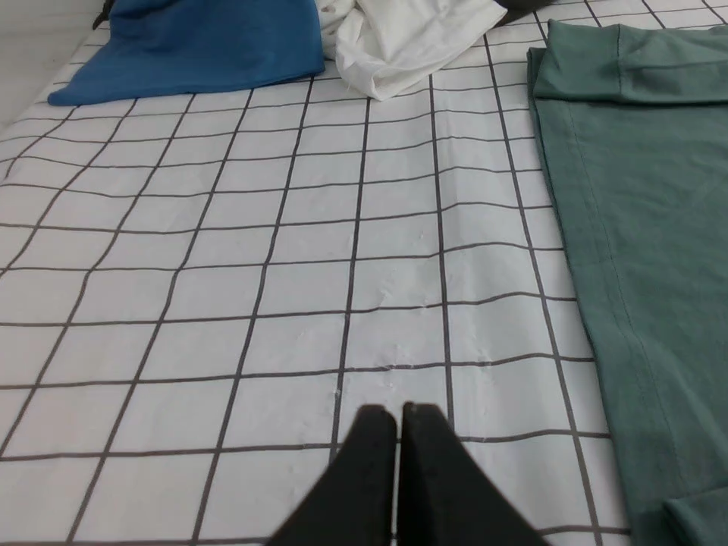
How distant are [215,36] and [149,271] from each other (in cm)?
29.1

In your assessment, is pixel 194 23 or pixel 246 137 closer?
pixel 246 137

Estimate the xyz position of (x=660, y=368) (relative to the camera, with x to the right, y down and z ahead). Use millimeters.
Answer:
(124, 40, 282)

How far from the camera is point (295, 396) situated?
0.295 m

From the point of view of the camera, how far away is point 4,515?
0.879 ft

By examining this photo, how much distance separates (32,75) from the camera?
0.673m

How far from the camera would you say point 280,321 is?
1.099 ft

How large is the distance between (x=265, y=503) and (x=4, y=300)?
0.202m

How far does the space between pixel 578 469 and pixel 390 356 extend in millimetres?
94

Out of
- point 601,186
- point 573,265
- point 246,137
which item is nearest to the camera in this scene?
point 573,265

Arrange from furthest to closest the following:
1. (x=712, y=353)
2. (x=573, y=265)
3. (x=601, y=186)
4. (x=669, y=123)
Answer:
(x=669, y=123) > (x=601, y=186) > (x=573, y=265) > (x=712, y=353)

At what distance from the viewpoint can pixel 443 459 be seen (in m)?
0.093

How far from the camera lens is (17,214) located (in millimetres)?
427

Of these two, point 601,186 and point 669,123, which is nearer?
point 601,186

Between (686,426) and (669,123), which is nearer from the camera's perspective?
(686,426)

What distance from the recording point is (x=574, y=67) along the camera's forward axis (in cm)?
48.1

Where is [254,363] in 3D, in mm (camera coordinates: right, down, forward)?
(-50, 42, 314)

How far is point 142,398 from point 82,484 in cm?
4.5

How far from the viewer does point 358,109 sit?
507 millimetres

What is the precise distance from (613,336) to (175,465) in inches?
7.58

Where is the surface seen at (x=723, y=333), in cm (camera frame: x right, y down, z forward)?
(15.6, 2.6, 29.3)

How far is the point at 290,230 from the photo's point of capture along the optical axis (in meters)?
0.395

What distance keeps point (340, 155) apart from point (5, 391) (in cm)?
24.1
